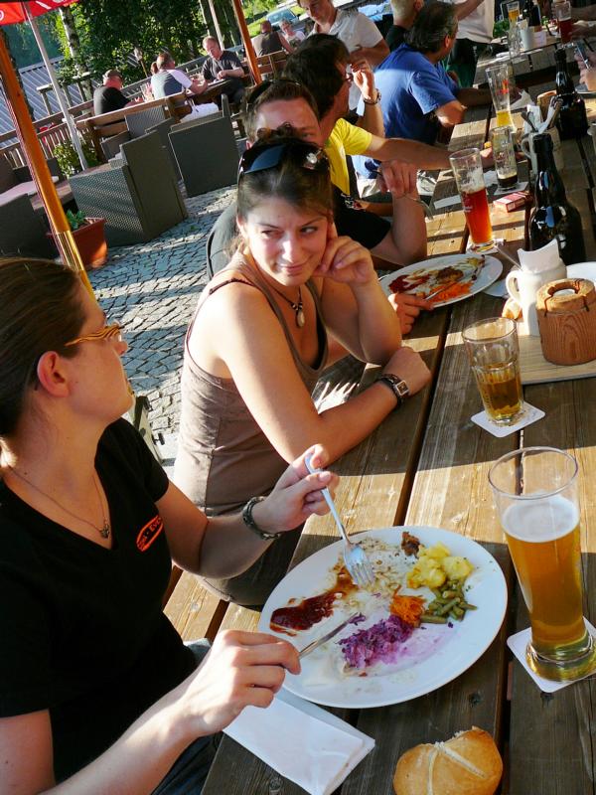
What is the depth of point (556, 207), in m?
1.736
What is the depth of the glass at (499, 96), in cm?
308.1
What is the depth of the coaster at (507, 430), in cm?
133.5
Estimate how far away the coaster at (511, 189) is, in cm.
245.8
